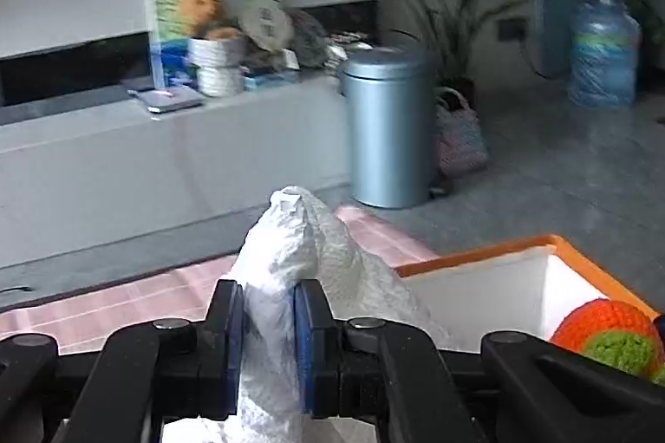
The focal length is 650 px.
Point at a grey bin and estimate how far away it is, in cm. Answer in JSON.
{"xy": [390, 85], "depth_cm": 159.5}
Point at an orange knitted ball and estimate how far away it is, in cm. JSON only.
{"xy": [597, 315], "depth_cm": 18.6}
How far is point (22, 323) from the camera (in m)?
0.562
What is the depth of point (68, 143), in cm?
151.7
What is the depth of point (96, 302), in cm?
59.2
